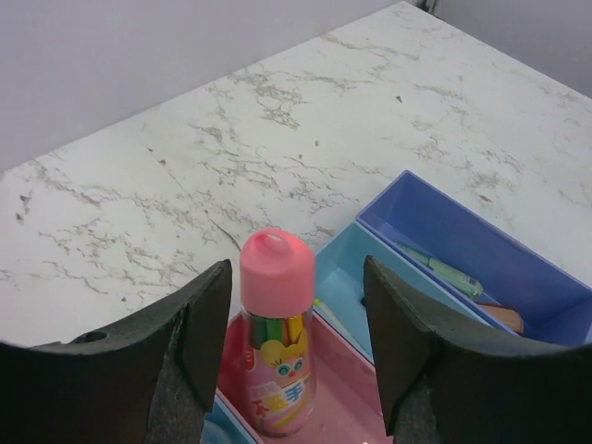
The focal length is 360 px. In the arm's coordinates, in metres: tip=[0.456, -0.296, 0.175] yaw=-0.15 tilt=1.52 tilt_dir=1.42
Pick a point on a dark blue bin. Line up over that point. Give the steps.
Dark blue bin: pixel (412, 215)
Going straight down, the gripper lands at: (295, 321)
Gap right in the image ≈ 0.104 m
Gap up in the image ≈ 0.126 m
Image right, in the arm's axes = (cos(yaw), sin(yaw)) = (cos(-0.15), sin(-0.15)) = (0.989, -0.149)
Image up, in the arm's axes = (-sin(yaw), cos(yaw)) = (0.149, 0.989)
Move = gap right · image right + gap up · image up = 0.104 · (0.989, -0.149) + 0.126 · (0.149, 0.989) = (0.122, 0.109) m
Target = tip + move = (0.456, -0.296) + (0.122, 0.109) = (0.578, -0.187) m
Length of the move = √(0.122² + 0.109²) = 0.164 m
Already lined up (within 0.02 m)? 0.164 ≥ 0.02, so no
